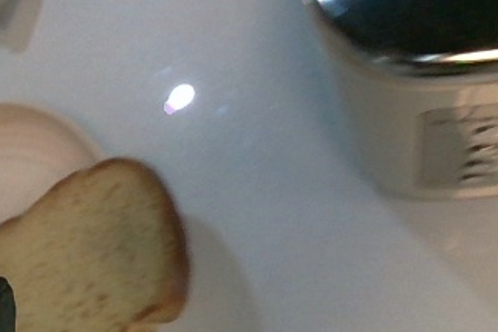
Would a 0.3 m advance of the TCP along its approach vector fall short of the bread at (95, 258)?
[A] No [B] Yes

A

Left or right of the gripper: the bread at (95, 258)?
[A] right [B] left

B

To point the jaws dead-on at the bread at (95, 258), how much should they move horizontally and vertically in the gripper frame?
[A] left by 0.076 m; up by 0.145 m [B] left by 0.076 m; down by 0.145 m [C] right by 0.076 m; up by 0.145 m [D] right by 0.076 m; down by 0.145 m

B

